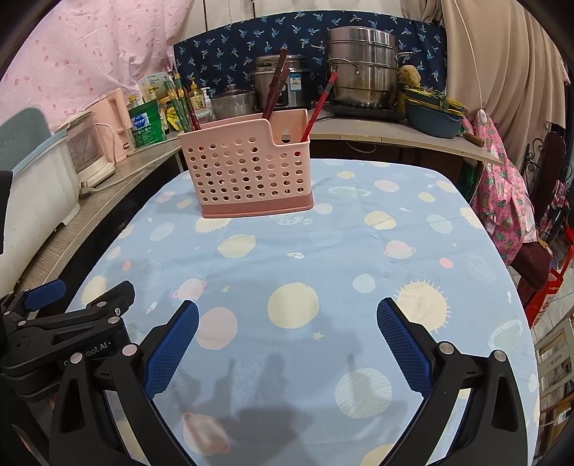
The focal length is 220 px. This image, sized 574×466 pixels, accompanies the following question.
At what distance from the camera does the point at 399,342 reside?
0.268ft

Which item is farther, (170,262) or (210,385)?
(170,262)

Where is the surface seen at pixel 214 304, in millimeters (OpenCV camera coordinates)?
(-80, 69, 226)

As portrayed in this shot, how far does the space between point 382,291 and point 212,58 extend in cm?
129.3

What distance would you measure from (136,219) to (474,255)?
59.5 cm

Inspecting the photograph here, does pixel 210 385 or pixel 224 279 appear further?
pixel 224 279

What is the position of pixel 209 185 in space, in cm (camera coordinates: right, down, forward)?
(-11.9, -8.4, 31.3)

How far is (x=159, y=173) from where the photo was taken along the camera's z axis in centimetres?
55.3

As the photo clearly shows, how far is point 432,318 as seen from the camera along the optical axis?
183 mm

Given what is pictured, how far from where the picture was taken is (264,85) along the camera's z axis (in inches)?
28.19

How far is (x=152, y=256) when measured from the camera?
0.293 metres

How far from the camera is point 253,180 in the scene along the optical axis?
0.305 meters

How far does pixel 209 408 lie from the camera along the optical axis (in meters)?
0.144

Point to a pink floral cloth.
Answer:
(502, 200)

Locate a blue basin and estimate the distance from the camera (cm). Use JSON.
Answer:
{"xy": [434, 114], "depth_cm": 50.8}

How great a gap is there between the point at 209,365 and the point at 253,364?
43mm

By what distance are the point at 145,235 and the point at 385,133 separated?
652 mm

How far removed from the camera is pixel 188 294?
239 mm
